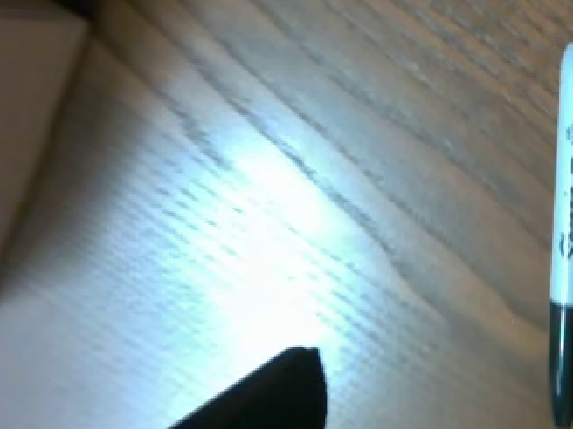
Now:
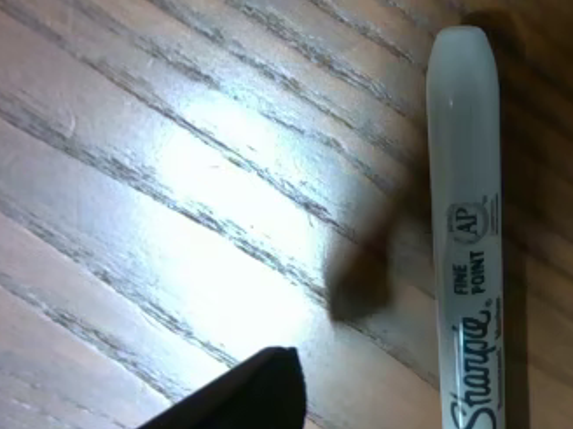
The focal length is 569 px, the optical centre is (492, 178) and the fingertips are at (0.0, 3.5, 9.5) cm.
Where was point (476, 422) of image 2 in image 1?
out of view
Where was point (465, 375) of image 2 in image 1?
[570, 221]
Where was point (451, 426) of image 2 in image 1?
[558, 255]
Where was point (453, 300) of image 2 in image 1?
[567, 177]
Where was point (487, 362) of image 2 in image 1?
out of view
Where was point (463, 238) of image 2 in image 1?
out of view
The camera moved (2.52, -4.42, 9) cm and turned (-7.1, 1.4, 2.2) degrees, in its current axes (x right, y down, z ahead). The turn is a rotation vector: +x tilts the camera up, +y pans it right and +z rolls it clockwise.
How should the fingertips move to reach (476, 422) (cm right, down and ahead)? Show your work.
In image 1: out of view, so can't triangulate
Depth ≈ 10.2 cm
Right of the camera = (x − centre x) × depth / focal length = (476 − 492) × 10.2 / 569 = -0.3 cm
Down from the camera = (y − centre y) × depth / focal length = (422 − 178) × 10.2 / 569 = 4.4 cm
From the fingertips = (right, down, depth) − fingertips = (-0.3, 4.4, 10.2) − (0.0, 3.5, 9.5) = (-0.3, 0.9, 0.7) cm
Would the fingertips close on that exact spot? maybe
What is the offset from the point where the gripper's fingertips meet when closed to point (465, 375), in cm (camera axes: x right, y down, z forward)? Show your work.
In image 1: (570, 221)
Lens distortion: small
Corrected for the turn = (570, 221) rotated by (7.1, -1.4, -2.2) degrees = (556, 148)
Disparity in y = 148 − 375 = -227 px
Pixels from centre = 148 − 178 = -30 px
Depth = (focal length × move down − pixels from centre × move ahead) / disparity = (569 × (-4.42) − (-30) × 9) / (-227) = (-2514.98 − (-270)) / (-227) = -2244.98 / (-227) = 9.9 cm
Right of the camera = (x − centre x) × depth / focal length = (465 − 492) × 9.9 / 569 = -0.5 cm
Down from the camera = (y − centre y) × depth / focal length = (375 − 178) × 9.9 / 569 = 3.4 cm
From the fingertips = (right, down, depth) − fingertips = (-0.5, 3.4, 9.9) − (0.0, 3.5, 9.5) = (-0.5, -0.1, 0.4) cm
Would the fingertips close on that exact spot? yes
